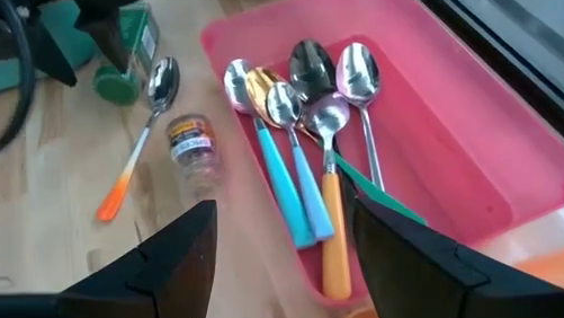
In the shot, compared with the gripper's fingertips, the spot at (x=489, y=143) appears higher.
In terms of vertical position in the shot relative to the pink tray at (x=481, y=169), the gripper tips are further down.
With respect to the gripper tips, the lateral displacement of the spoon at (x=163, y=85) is 10.3 cm to the left.
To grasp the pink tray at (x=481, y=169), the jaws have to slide right.
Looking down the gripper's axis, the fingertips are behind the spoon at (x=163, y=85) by 26.3 cm.
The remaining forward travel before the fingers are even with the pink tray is 18.0 cm.
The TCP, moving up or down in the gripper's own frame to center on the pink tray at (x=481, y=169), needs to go 5.9 cm down.
